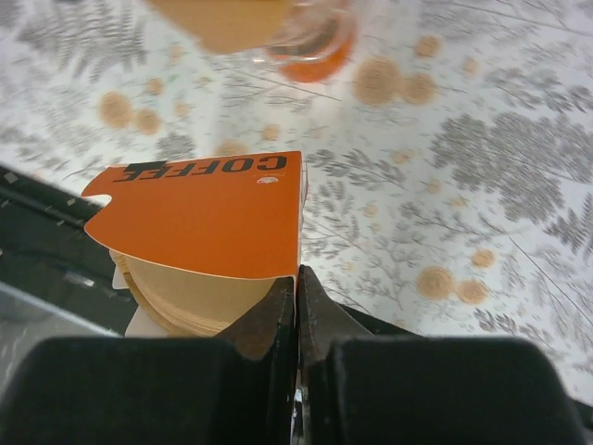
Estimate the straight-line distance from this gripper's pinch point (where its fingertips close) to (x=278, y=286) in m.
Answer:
0.035

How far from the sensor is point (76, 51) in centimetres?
40.0

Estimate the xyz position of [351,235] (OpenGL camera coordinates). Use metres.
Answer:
(0.056, -0.010, -0.399)

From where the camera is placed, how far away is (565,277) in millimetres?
373

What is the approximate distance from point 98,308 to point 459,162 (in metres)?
0.471

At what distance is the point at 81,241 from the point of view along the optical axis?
45.6 centimetres

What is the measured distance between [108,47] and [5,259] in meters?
0.313

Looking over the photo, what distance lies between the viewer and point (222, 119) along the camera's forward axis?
1.285 feet

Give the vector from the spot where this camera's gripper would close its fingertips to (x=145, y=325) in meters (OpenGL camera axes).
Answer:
(-0.080, -0.033, -0.040)

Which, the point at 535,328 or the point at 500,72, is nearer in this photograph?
the point at 500,72

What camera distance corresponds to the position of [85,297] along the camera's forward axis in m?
0.472

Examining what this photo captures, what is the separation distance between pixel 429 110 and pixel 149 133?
0.994ft

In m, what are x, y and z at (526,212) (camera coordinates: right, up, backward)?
(0.230, 0.014, -0.365)

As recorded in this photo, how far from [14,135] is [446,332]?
563 millimetres

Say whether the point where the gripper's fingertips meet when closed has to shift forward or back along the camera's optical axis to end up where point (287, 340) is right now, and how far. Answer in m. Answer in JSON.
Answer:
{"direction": "back", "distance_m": 0.076}

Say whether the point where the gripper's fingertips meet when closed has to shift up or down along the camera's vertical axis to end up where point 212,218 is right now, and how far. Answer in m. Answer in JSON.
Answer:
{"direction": "up", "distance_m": 0.023}

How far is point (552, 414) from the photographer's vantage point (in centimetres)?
2.9

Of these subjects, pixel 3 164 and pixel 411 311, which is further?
pixel 3 164

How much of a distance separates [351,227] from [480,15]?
9.23 inches

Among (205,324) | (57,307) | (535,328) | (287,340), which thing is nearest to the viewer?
(287,340)

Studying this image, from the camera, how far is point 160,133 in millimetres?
407

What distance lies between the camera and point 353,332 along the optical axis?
80mm

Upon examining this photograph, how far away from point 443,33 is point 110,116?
363 millimetres

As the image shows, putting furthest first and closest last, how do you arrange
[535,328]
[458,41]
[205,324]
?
1. [535,328]
2. [458,41]
3. [205,324]

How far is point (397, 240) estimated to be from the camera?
393 mm

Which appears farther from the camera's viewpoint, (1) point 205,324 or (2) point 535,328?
(2) point 535,328

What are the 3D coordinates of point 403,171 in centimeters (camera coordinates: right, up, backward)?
(10.7, 5.7, -37.4)
